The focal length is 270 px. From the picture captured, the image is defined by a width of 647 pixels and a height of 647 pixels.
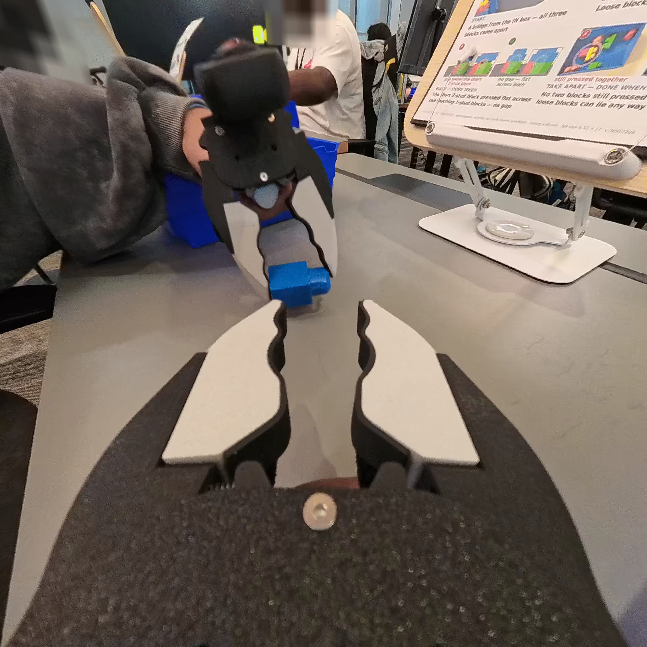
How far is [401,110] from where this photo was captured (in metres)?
1.73

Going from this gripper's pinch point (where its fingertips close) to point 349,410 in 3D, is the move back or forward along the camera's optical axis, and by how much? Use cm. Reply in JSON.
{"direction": "forward", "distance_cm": 5.8}

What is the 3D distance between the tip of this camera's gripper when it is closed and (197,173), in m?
0.26

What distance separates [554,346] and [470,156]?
0.24 metres

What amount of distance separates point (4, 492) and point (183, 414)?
0.23 m

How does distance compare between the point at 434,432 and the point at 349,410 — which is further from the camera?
the point at 349,410

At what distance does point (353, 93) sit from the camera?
1207mm

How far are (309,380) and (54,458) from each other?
0.579ft

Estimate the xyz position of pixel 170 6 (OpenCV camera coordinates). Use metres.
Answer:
(-1.457, -3.017, 2.587)

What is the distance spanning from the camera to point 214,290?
319mm

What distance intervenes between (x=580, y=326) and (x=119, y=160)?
1.582 feet

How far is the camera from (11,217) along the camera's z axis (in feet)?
0.91

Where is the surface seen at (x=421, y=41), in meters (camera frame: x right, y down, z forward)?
(0.339, -0.974, 0.937)

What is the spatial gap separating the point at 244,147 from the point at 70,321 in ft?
0.82

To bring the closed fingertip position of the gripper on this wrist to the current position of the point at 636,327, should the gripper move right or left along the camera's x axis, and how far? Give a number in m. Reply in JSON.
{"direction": "right", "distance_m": 0.300}

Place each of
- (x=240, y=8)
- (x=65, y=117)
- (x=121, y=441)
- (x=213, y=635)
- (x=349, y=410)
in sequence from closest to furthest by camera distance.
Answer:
(x=213, y=635)
(x=121, y=441)
(x=349, y=410)
(x=65, y=117)
(x=240, y=8)

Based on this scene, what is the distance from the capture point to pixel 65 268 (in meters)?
0.36

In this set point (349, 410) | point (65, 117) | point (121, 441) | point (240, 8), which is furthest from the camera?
point (240, 8)

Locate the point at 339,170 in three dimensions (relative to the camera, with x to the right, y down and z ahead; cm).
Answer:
(4.1, -40.5, 71.6)

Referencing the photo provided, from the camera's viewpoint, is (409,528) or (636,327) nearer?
(409,528)

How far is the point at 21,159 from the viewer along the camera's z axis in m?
0.26

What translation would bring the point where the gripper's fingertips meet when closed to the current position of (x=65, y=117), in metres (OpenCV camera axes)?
(-0.246, -0.188, 0.116)

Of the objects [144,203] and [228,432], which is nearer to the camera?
[228,432]

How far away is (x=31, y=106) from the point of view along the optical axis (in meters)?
0.25

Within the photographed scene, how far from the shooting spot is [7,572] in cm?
15.3

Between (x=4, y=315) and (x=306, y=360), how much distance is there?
358 mm

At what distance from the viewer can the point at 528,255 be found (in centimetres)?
35.8
